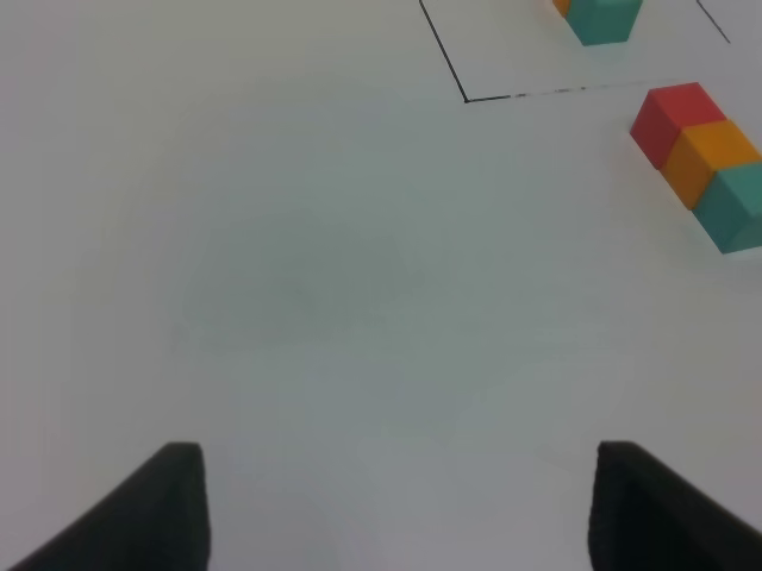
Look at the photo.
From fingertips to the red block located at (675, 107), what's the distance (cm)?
I'd put it at 42.9 centimetres.
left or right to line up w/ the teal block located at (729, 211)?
My answer: right.
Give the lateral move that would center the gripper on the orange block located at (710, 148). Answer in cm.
Best guess: 20.1 centimetres right.
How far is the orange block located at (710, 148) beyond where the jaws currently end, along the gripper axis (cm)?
About 35.2 centimetres along the axis.
